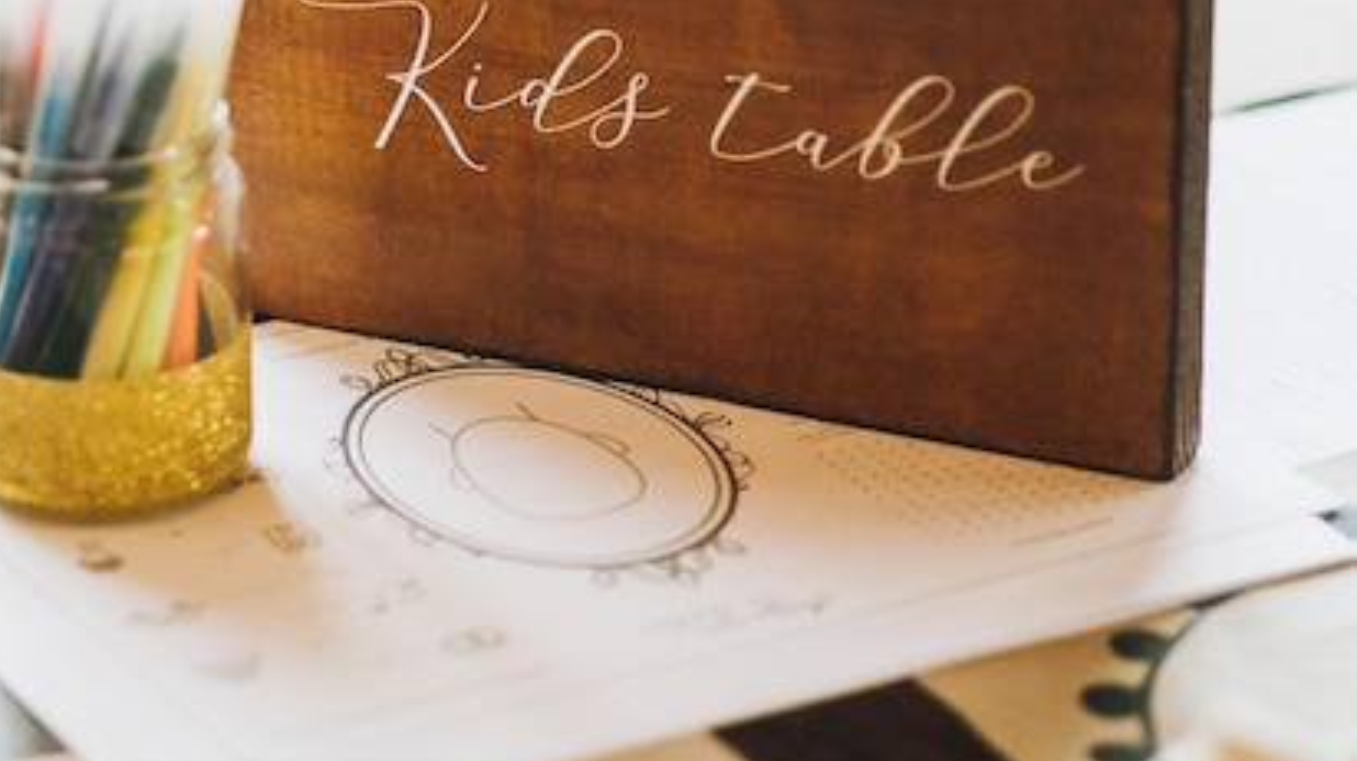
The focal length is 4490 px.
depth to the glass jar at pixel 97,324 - 102 cm
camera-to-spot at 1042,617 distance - 101 cm
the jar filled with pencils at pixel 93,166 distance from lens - 100 cm
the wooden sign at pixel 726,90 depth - 107 cm
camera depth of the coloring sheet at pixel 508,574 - 102 cm
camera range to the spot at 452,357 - 112 cm
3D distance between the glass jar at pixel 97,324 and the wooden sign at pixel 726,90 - 17 cm
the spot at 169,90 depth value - 100 cm
